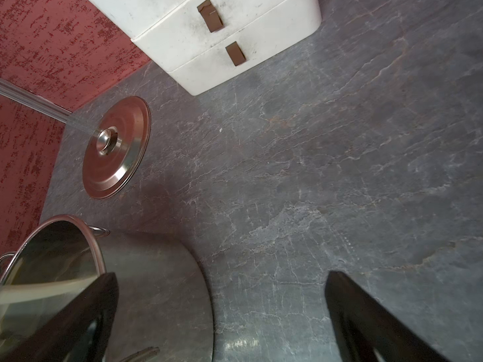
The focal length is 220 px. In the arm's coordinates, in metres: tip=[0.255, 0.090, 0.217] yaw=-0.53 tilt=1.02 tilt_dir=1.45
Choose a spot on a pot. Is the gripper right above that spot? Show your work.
Pot: at (151, 291)
Going straight down, the gripper lands at: (318, 276)
Gap right in the picture ≈ -0.145 m
Gap up in the picture ≈ -0.014 m
Picture right, in the arm's axes = (cos(yaw), sin(yaw)) = (cos(-0.53), sin(-0.53)) = (0.863, -0.506)
Picture up, in the arm's axes = (-sin(yaw), cos(yaw)) = (0.506, 0.863)
Move = gap right × picture right + gap up × picture up = -0.145 × (0.863, -0.506) + (-0.014) × (0.506, 0.863) = (-0.132, 0.061) m
Goal = tip + move = (0.255, 0.090) + (-0.132, 0.061) = (0.123, 0.151) m
Distance to move = √((-0.132)² + 0.061²) = 0.145 m
Lined up (within 0.02 m)? 0.145 ≥ 0.02, so no
